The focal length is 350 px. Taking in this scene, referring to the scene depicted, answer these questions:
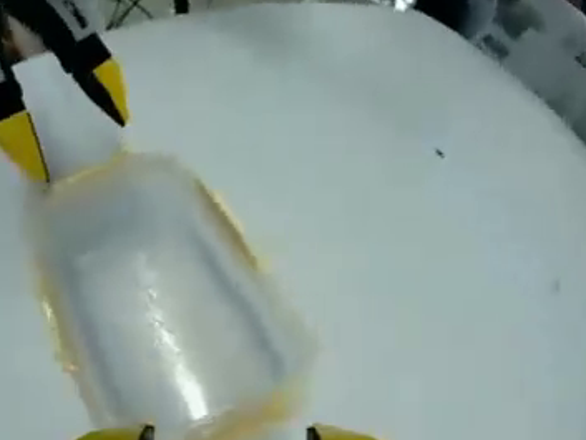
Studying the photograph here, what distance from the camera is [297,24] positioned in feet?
1.915

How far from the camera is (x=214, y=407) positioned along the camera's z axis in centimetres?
18.8

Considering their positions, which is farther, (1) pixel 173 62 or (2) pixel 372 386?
(1) pixel 173 62

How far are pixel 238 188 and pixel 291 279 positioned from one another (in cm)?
9.5

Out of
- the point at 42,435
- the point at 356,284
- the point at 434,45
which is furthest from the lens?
the point at 434,45

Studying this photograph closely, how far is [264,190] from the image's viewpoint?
0.994 feet

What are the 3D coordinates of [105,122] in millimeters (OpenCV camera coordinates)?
(-195, -113, 332)

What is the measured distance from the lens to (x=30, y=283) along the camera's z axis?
210 mm

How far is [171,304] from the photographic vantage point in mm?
224

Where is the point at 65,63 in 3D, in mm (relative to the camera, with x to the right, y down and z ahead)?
(-145, -115, 187)

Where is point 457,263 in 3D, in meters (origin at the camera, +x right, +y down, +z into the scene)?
(0.152, 0.033, 0.297)

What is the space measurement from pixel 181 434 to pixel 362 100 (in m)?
0.412

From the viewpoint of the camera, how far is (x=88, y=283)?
0.724 feet

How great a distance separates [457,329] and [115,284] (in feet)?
0.877

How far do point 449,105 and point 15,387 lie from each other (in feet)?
2.011

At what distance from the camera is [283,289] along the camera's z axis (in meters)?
0.248

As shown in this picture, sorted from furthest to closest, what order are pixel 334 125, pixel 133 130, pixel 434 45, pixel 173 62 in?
pixel 434 45
pixel 173 62
pixel 334 125
pixel 133 130

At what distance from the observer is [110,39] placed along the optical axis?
0.474m

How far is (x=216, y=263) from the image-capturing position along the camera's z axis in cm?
25.1

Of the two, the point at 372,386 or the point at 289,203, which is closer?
the point at 372,386

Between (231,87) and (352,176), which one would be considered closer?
(352,176)

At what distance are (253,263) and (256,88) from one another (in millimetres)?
243

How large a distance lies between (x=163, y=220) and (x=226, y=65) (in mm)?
269
